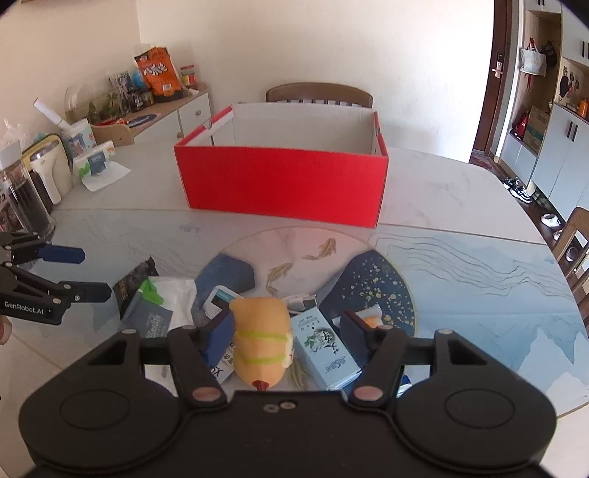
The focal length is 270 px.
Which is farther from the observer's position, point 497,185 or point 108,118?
point 108,118

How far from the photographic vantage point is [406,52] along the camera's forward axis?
82.8 centimetres

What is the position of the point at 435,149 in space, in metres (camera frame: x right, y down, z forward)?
(0.702, -0.490, 1.113)

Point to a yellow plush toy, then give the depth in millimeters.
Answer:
(261,342), 186 millimeters

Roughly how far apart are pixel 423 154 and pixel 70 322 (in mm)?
705

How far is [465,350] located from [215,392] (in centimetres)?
7.5

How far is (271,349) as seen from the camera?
0.19 metres

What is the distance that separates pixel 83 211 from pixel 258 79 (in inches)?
37.33

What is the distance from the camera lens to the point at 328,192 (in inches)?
12.88

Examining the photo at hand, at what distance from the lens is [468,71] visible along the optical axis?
31.46 inches

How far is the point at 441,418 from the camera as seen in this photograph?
0.04 m

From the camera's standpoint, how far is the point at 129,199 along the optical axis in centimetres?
43.9

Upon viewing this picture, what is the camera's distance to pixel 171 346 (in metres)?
0.08

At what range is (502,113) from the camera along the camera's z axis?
1945 millimetres

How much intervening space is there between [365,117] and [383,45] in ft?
2.52

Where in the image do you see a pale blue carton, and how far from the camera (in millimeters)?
[325, 349], 204 millimeters

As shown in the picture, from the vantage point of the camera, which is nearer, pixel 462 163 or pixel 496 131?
pixel 462 163

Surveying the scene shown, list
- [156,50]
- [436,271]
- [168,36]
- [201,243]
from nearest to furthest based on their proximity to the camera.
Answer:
[436,271], [201,243], [156,50], [168,36]

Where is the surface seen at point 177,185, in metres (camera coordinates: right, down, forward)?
(-0.202, -0.119, 0.458)
